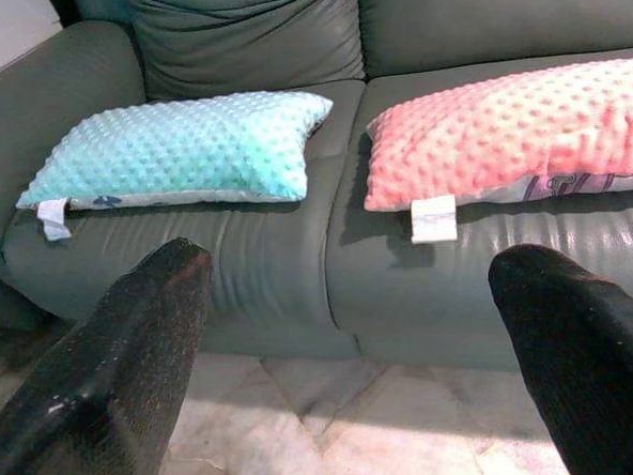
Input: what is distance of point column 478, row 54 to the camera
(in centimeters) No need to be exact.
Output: 83
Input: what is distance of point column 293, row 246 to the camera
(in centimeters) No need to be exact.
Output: 58
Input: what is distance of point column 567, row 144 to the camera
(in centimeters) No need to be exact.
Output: 46
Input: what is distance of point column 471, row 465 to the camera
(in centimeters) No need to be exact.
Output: 74
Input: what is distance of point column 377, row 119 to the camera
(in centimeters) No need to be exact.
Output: 66
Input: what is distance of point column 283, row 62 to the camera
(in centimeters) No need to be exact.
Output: 90
